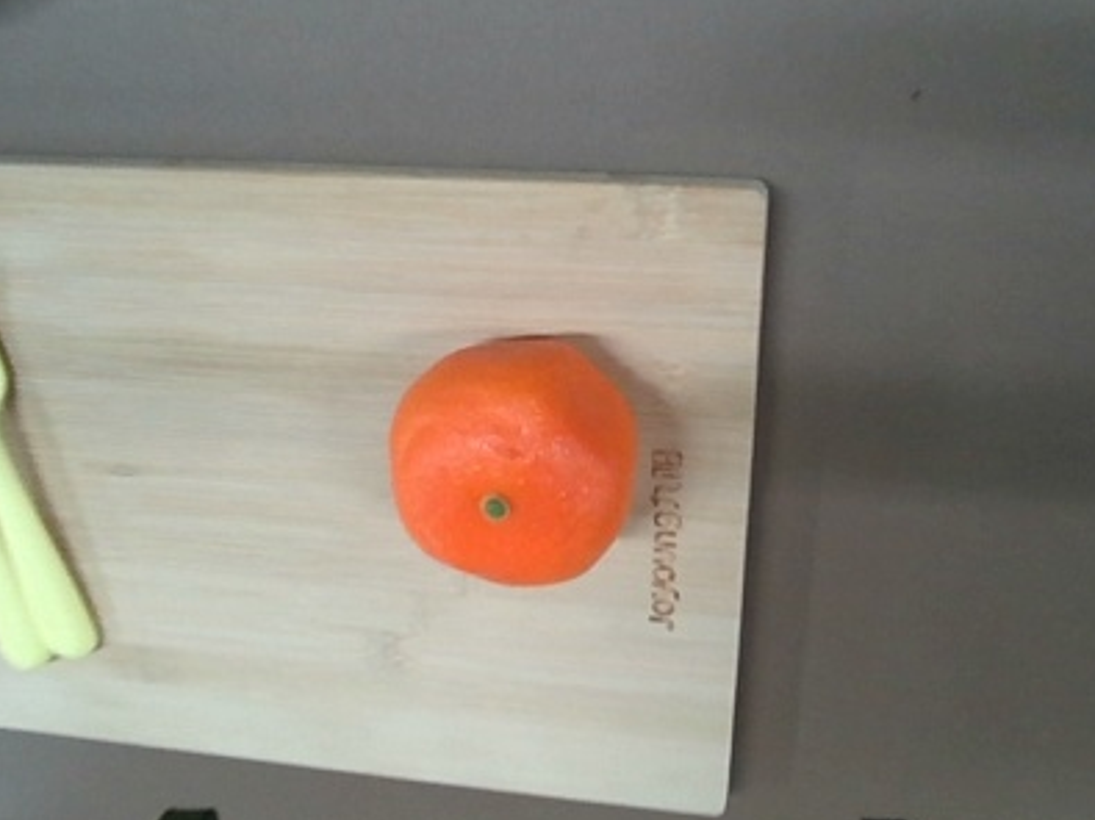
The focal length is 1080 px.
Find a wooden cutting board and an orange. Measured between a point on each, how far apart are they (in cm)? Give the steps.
Wooden cutting board: at (239, 350), depth ≈ 35.8 cm
Orange: at (514, 461), depth ≈ 29.6 cm
Gap in the image plane ≈ 10.4 cm
Depth gap = 35.8 - 29.6 = 6.2 cm
Distance = √(gap in the image plane² + depth gap²) = √(10.4² + 6.2²) = 12.1 cm
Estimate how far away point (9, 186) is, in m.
0.345
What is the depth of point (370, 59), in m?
0.321
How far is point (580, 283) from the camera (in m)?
0.330
